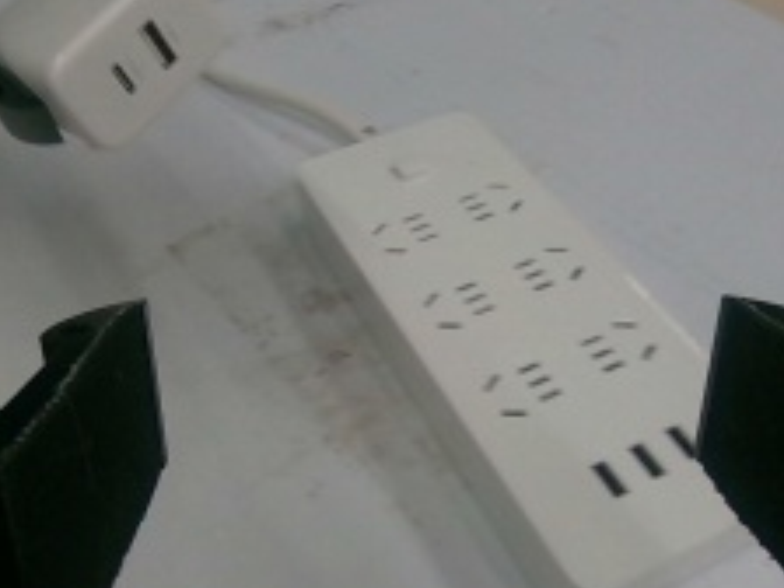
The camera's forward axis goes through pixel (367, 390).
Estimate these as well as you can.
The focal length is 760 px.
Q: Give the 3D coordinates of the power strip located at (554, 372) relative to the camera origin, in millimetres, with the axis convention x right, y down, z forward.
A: (60, -6, 244)
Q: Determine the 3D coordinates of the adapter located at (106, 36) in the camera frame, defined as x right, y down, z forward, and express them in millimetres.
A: (-65, -88, 188)
